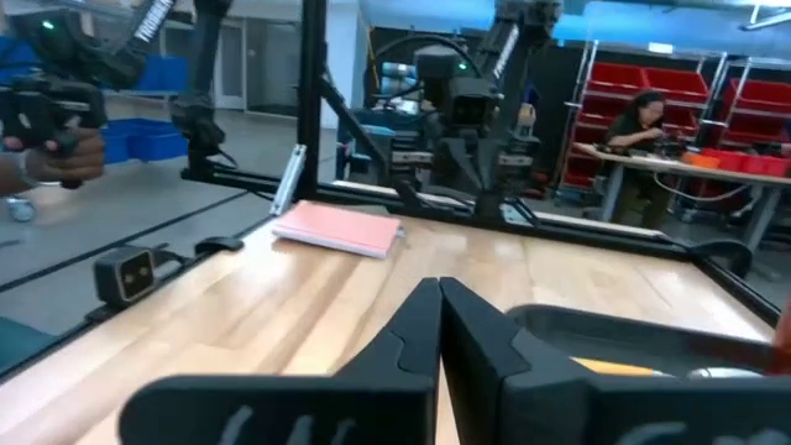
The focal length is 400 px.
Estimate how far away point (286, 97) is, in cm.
455.3
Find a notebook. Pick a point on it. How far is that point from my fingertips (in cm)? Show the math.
Where the fingertips would meet: pixel (438, 293), depth ≈ 10.9 cm
Notebook: pixel (334, 228), depth ≈ 62.0 cm
Forward = object depth - fingertip depth = 62.0 - 10.9 = 51.1 cm
Right of the fingertips ≈ -11.1 cm
Down from the fingertips ≈ -1.4 cm
Total distance = √(forward² + right² + down²) = √(51.1² + (-11.1)² + (-1.4)²) = 52.3 cm
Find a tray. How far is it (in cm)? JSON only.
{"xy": [591, 335], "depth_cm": 42.6}
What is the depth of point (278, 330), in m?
0.387
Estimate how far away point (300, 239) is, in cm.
58.6
